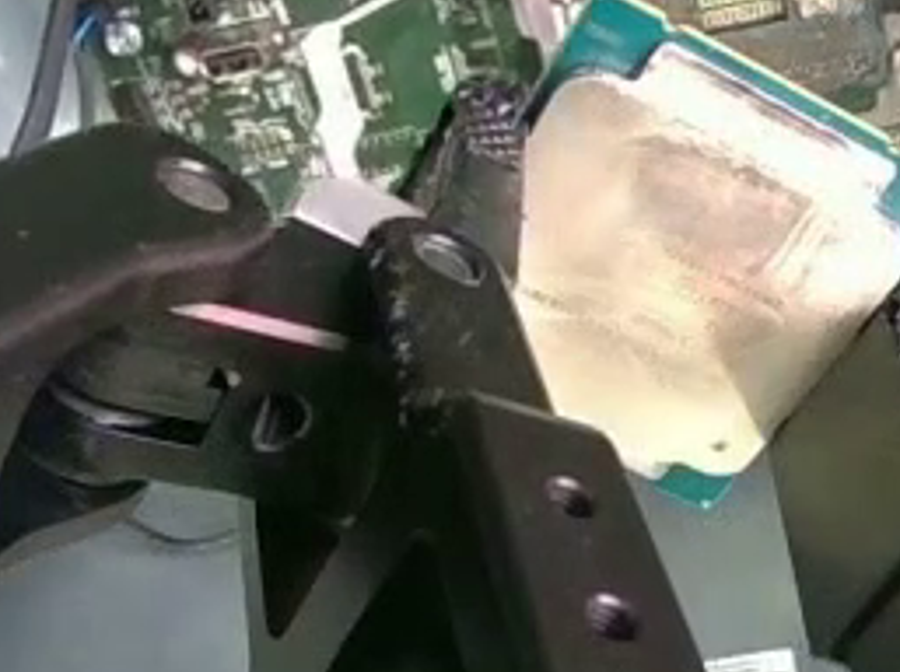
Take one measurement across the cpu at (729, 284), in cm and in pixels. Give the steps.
Actual size ≈ 4.1 cm
Opposite edges: (520, 166), (843, 348)
Apparent size = √((843 - 520)² + (348 - 166)²) = 371 px
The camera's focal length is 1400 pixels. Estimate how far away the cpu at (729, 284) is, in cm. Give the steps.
Distance = focal length × actual size / apparent size = 1400 × 4.1 / 371 = 15.5 cm
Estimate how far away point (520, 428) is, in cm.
9.1
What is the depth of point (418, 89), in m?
0.314
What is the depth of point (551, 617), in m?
0.076
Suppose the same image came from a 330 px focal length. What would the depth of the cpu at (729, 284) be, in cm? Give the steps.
Distance = focal length × actual size / apparent size = 330 × 4.1 / 371 = 3.6 cm
